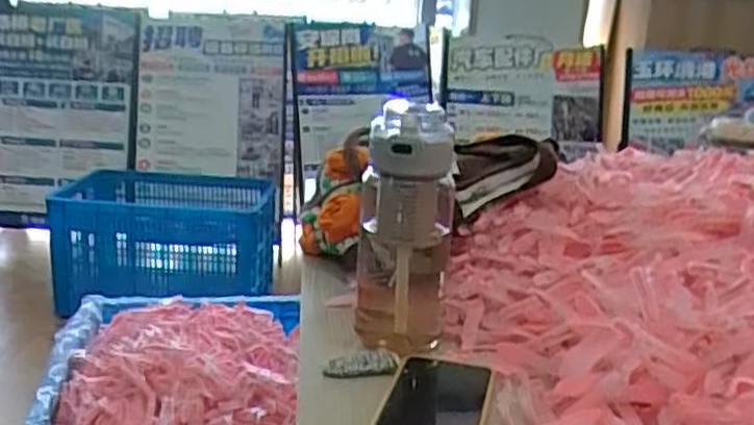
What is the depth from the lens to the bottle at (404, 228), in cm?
66.4
